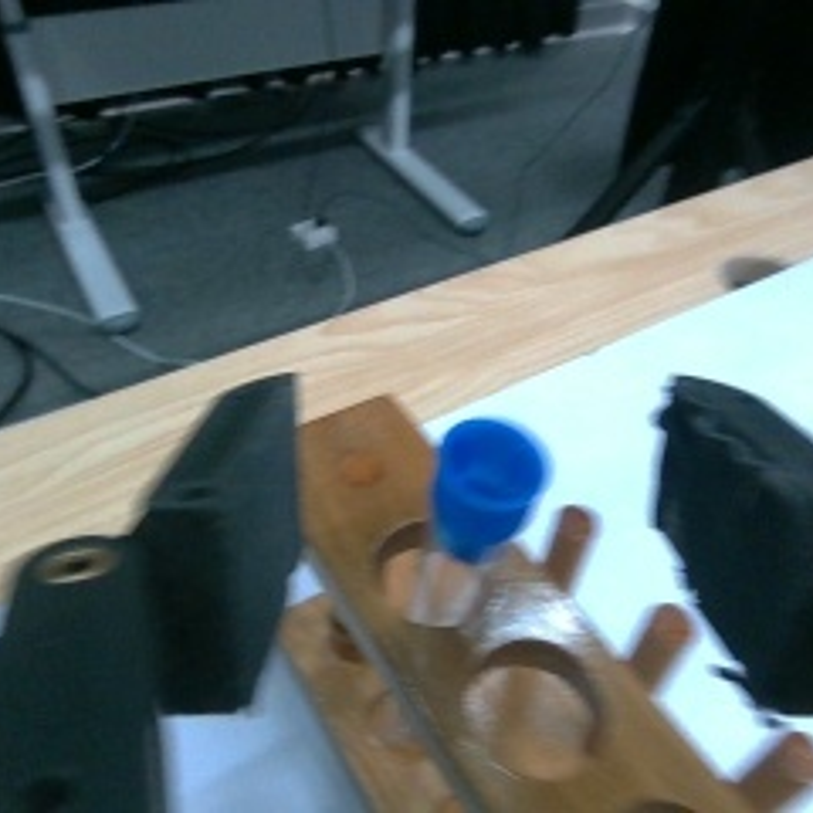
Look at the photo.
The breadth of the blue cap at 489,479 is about 1.5 cm.
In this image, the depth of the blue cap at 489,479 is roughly 10.8 cm.
